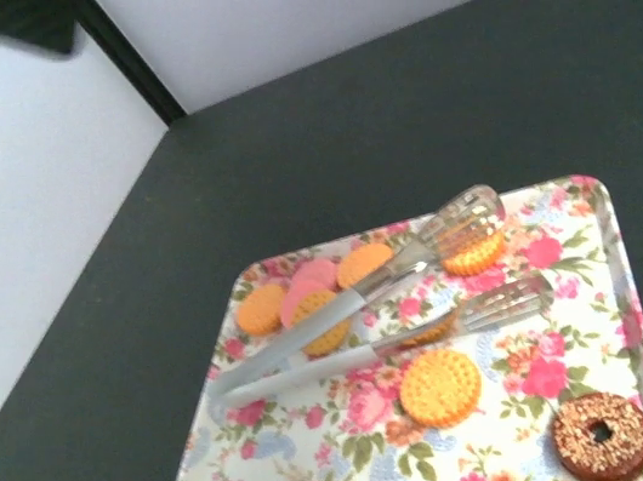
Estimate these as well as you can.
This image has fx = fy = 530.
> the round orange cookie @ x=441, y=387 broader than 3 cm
yes
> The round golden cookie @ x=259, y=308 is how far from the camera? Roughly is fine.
43 cm
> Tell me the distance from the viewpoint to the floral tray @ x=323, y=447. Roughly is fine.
33 cm
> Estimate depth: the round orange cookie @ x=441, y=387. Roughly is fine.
31 cm
